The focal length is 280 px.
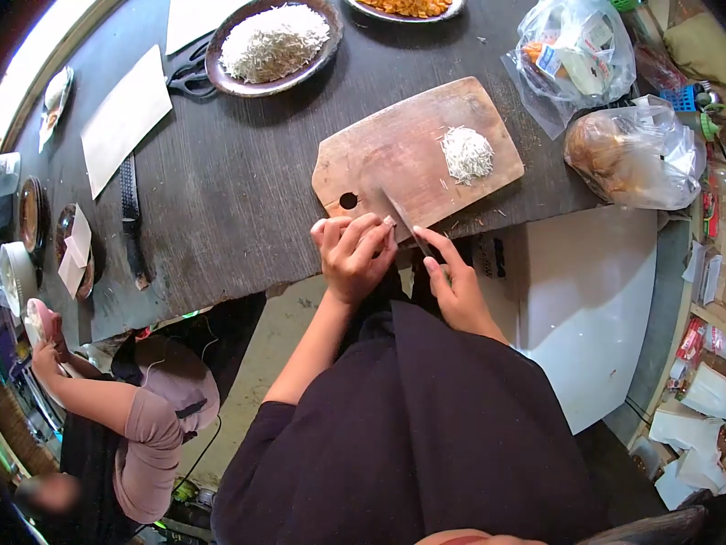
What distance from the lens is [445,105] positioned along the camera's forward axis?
0.30 metres

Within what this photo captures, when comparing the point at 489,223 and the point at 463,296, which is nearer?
the point at 463,296

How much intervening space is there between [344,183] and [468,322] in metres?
0.22

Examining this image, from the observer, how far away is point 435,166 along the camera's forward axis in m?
0.32

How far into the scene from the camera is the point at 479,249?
0.71 metres

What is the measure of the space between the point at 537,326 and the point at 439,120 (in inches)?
18.43

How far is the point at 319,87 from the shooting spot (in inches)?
11.89

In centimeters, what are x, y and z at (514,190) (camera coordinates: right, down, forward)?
(21.4, -11.8, 34.1)

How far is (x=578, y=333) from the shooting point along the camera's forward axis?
1.726ft

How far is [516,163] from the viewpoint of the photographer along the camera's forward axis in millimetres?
319

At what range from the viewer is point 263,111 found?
0.31m

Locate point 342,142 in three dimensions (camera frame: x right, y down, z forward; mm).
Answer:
(-26, -157, 312)

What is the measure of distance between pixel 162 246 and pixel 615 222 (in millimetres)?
987

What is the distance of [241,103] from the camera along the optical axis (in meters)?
0.30

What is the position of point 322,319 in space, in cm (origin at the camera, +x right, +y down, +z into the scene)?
(-5.4, 6.3, 36.9)

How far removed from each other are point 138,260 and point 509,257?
0.72 metres

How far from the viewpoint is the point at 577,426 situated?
627mm

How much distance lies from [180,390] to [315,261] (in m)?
0.50

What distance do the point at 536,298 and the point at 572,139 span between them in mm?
333
